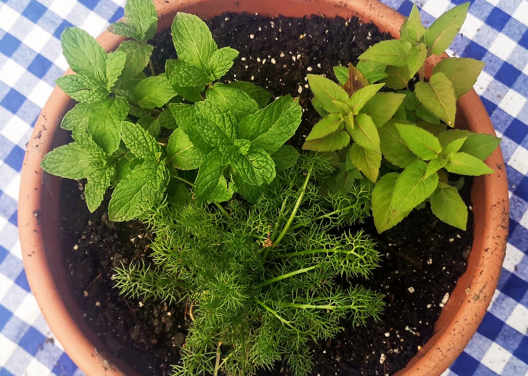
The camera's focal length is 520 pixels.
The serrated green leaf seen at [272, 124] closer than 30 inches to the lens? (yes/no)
yes
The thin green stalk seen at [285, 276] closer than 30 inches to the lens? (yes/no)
yes
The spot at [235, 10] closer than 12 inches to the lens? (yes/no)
no
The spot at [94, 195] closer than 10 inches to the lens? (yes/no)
no
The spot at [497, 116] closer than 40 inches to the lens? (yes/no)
yes
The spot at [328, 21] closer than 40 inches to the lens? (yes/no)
yes
